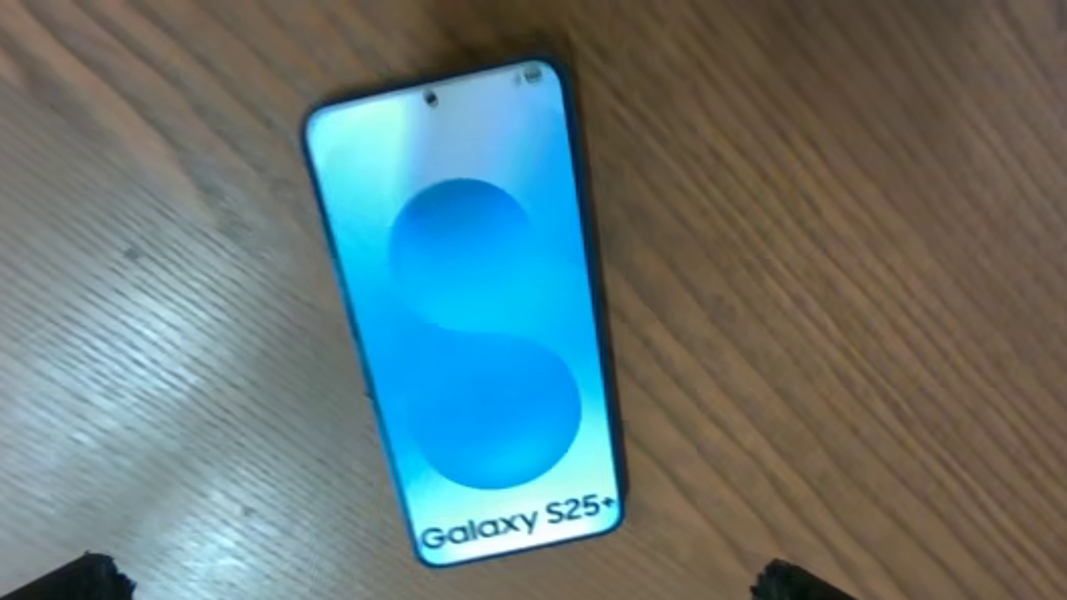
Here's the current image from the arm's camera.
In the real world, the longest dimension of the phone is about 157 mm.
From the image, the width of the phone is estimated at 76 mm.
